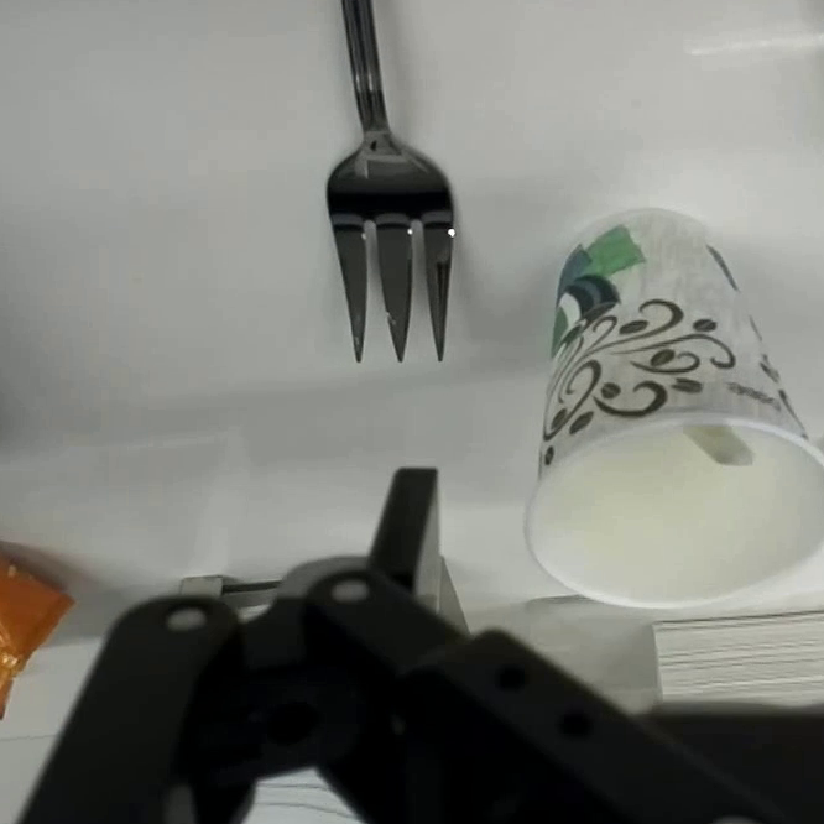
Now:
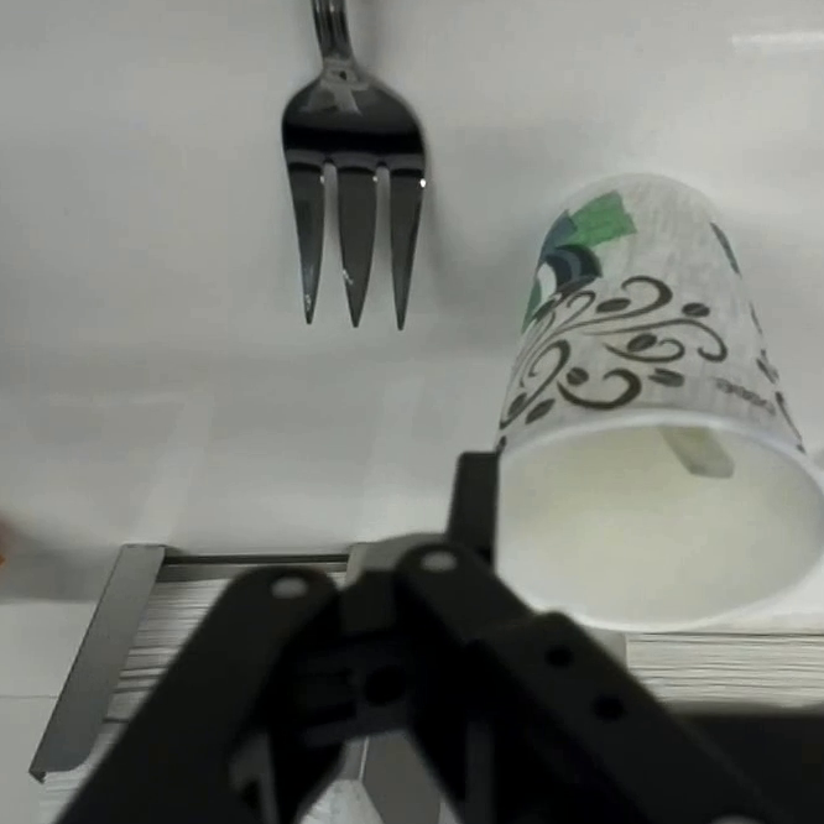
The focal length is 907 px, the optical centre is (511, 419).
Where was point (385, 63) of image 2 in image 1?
[416, 131]
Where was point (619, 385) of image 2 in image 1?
[647, 395]
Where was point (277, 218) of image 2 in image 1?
[323, 270]
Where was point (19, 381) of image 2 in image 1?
[89, 434]
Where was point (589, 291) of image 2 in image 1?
[611, 316]
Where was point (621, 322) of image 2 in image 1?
[642, 341]
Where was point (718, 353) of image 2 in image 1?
[727, 361]
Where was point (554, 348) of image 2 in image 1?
[587, 367]
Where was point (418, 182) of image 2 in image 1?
[448, 232]
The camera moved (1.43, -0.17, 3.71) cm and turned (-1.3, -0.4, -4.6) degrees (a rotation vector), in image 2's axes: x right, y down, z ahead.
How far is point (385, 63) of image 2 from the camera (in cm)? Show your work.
Same point in image 1: (416, 131)
Lens distortion: small
With the camera's turn undone = (416, 131) rotated by (1.3, 0.4, 4.6) degrees = (446, 102)
Parallax in x = 446 - 385 = 61 px
Pixels from centre = 446 - 511 = -65 px
Depth = (focal length * move right - pixels from centre * move ahead) / parallax = (907 * 1.43 - (-65) * 3.71) / 61 = (1297.01 - (-241.15)) / 61 = 1538.16 / 61 = 25.2 cm
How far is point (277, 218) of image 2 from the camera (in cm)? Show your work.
Same point in image 1: (323, 270)
Lens distortion: small
With the camera's turn undone = (323, 270) rotated by (1.3, 0.4, 4.6) degrees = (342, 235)
Parallax in x = 342 - 277 = 65 px
Pixels from centre = 342 - 511 = -169 px
Depth = (focal length * move right - pixels from centre * move ahead) / parallax = (907 * 1.43 - (-169) * 3.71) / 65 = (1297.01 - (-626.99)) / 65 = 1924 / 65 = 29.6 cm
